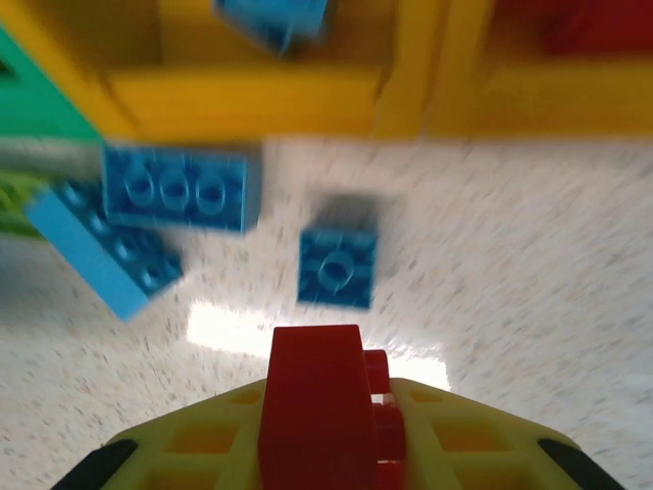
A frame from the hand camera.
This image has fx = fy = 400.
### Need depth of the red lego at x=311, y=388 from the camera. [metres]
0.075 metres from the camera.

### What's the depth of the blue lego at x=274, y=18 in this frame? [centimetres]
12.6 centimetres, roughly.

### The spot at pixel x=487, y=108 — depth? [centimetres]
About 12.1 centimetres from the camera.

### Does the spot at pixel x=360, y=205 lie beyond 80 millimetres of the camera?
Yes.

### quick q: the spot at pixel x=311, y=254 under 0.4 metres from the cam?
Yes.

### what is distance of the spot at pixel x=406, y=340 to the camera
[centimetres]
19.1 centimetres.

